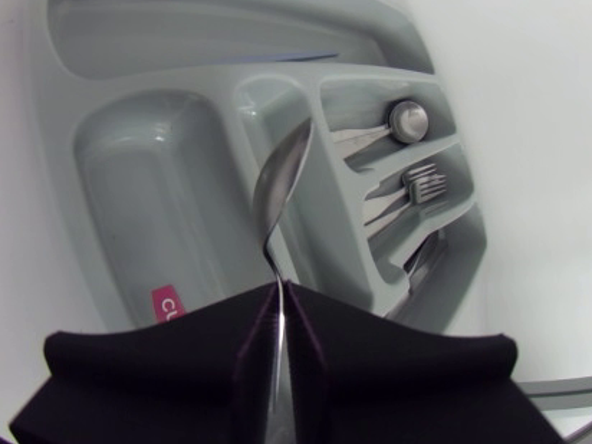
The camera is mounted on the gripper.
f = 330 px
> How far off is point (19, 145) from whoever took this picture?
The scene depth at point (19, 145) is 9.3 centimeters.
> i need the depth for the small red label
The distance from the camera to the small red label is 13.1 centimeters.
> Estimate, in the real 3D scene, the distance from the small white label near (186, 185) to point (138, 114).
No small white label in view, so I can't say.
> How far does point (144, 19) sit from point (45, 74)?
The estimated distance from point (144, 19) to point (45, 74) is 8.4 centimeters.
